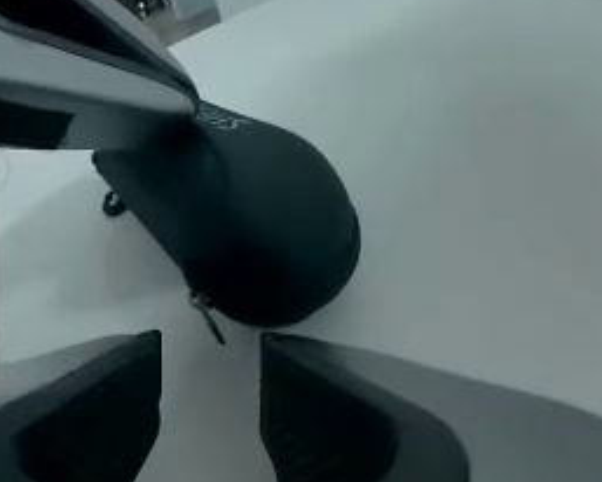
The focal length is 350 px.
What's the distance to the surface at x=172, y=452 from the camera position (millimeters)? Format: JSON
=> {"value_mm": 109}
In terms of distance to the camera, which is greater: the surface at x=12, y=164 or the surface at x=200, y=476? Format: JSON
=> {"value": "surface at x=12, y=164"}
Which sits in front relative to the camera, the surface at x=338, y=134 or the surface at x=237, y=62? Format: JSON
=> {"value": "surface at x=338, y=134"}
Check whether the distance from the camera to the surface at x=219, y=52 is below 800 millimeters. Format: JSON
=> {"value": true}
